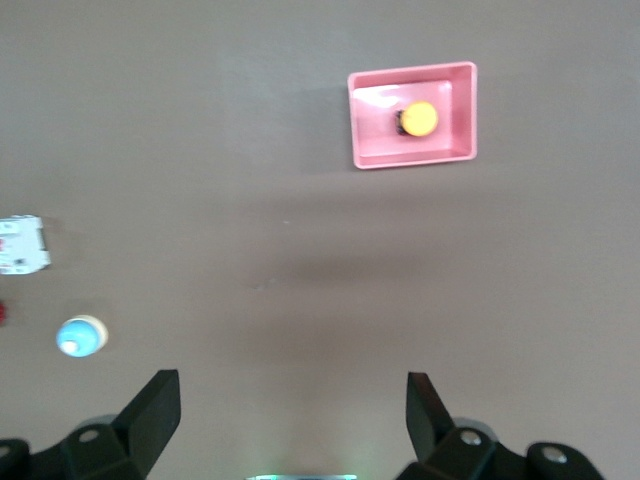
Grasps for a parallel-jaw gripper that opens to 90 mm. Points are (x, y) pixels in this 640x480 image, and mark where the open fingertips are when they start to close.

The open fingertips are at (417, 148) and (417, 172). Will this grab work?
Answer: Yes

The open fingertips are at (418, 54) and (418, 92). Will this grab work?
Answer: Yes

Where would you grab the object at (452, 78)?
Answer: [[406, 62], [406, 86]]

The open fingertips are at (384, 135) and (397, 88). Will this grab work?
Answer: No

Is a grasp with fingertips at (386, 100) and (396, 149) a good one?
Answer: No

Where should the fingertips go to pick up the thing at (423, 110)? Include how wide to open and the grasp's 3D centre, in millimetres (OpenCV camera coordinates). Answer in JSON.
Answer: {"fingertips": [[410, 94], [418, 144]], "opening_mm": 59, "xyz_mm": [112, -148, 470]}

